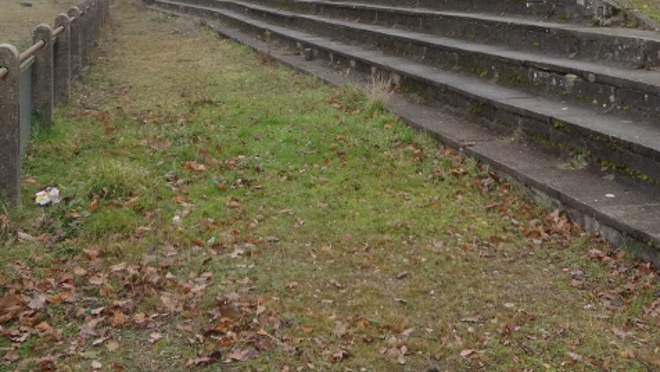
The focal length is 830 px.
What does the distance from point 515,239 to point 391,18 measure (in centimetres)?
788

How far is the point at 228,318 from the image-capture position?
4.40 m

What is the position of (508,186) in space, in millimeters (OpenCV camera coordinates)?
(1404, 2, 6602)

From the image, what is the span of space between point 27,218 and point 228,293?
86.3 inches

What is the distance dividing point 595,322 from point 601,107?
3.20 meters

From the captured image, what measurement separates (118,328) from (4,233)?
1.83 metres

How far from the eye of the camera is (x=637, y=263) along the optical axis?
4.96 metres

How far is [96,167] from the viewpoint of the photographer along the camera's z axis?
6935 millimetres

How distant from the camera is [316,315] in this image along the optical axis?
14.7 ft

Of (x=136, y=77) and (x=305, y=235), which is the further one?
(x=136, y=77)

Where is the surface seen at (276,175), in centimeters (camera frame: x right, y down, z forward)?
(-46, -9, 717)

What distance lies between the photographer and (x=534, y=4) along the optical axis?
9.78m

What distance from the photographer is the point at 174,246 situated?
5577mm

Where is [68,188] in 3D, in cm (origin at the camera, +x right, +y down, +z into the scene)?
(-211, 1, 670)

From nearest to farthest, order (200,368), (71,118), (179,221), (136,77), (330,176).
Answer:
(200,368) → (179,221) → (330,176) → (71,118) → (136,77)

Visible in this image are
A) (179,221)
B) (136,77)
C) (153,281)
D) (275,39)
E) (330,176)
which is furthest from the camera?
(275,39)

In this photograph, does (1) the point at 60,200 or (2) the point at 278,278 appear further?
(1) the point at 60,200

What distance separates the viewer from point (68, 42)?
36.1 ft

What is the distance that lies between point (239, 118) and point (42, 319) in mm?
4990

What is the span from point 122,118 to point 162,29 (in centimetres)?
1308

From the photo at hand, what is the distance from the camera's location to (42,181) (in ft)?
23.1

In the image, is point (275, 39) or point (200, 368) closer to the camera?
point (200, 368)

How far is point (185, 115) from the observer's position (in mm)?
9575
